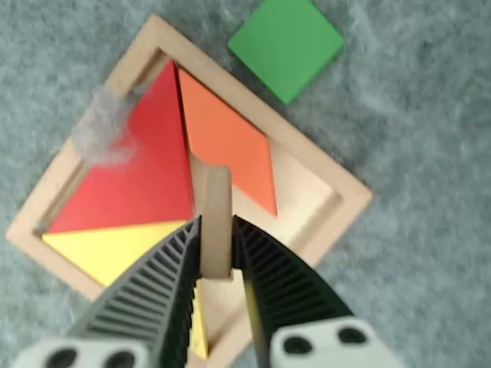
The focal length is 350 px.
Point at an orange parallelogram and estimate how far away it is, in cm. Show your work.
Pixel: (231, 141)
Edge pixels: (209, 164), (245, 119)
Size in the image = sqrt((245 - 209)**2 + (164 - 119)**2) = 58 px
True size ~ 2.4 cm
Depth = focal length * true size / size in the image = 350 * 2.4 / 58 = 14.5 cm
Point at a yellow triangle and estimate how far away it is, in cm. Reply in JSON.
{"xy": [116, 248], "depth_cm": 15.7}
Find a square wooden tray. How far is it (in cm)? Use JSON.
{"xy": [337, 185], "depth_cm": 14.7}
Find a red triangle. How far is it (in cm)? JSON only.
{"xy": [146, 172], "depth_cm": 14.9}
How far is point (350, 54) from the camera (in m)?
0.14
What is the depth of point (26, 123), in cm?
16.0
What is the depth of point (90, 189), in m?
0.15
